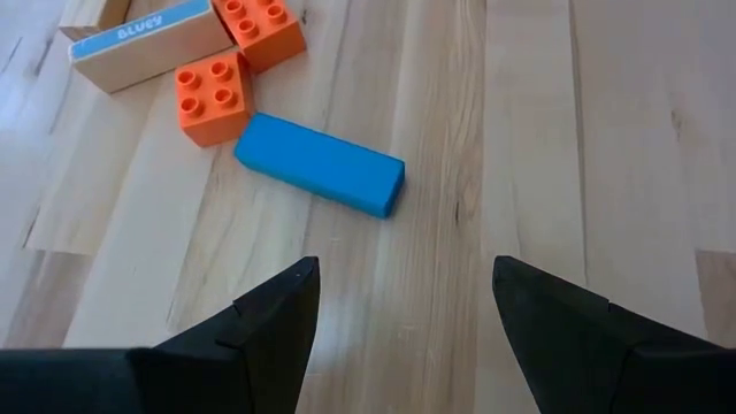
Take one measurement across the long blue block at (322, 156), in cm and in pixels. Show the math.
True size ≈ 2.6 cm
Endpoints: (309, 191), (330, 136)
Size in the image = √((330 - 309)² + (191 - 136)²) = 59 px
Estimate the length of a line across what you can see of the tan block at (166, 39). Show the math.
True size ≈ 7.5 cm
Endpoints: (80, 72), (219, 19)
Size in the image = √((219 - 80)² + (72 - 19)²) = 149 px
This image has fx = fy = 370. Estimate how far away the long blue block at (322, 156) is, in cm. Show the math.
Distance from the camera = focal length · true size / size in the image = 370 · 2.6 / 59 = 16.3 cm
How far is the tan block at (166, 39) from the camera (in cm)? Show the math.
Distance from the camera = focal length · true size / size in the image = 370 · 7.5 / 149 = 18.6 cm
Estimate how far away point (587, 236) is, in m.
0.158
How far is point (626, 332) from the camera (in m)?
0.062
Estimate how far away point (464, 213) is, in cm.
16.6
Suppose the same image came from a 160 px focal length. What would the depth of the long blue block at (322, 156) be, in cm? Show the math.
Distance from the camera = focal length · true size / size in the image = 160 · 2.6 / 59 = 7.1 cm
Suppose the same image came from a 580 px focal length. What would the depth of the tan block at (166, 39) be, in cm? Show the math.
Distance from the camera = focal length · true size / size in the image = 580 · 7.5 / 149 = 29.2 cm
